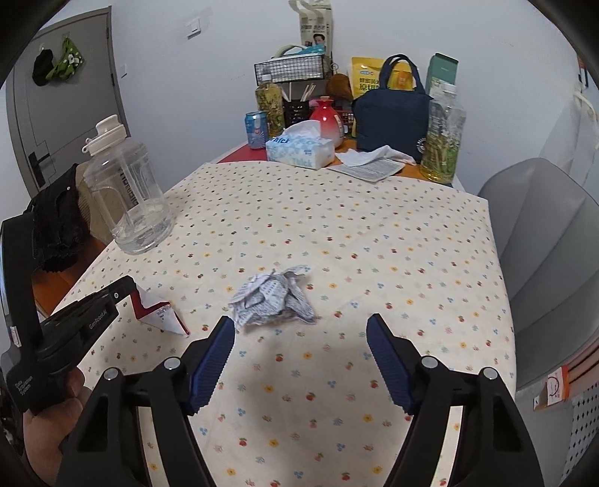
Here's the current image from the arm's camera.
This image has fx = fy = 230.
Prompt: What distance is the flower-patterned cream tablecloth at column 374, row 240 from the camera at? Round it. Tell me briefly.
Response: Close to 0.30 metres.

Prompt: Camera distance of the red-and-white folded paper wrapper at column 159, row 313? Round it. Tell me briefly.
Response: I'd say 0.22 metres.

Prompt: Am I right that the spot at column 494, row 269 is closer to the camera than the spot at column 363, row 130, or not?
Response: yep

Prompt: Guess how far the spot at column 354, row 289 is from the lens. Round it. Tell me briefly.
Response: It's about 0.25 metres away.

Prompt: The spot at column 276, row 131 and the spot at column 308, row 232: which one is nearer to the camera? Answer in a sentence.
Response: It looks like the spot at column 308, row 232 is nearer.

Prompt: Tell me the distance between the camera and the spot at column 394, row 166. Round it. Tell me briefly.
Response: The spot at column 394, row 166 sits about 0.47 metres away.

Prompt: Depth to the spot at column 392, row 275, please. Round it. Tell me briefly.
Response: Estimated at 0.26 metres.

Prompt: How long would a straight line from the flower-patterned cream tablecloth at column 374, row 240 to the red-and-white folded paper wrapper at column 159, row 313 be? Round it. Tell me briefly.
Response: Somewhere around 0.28 metres.

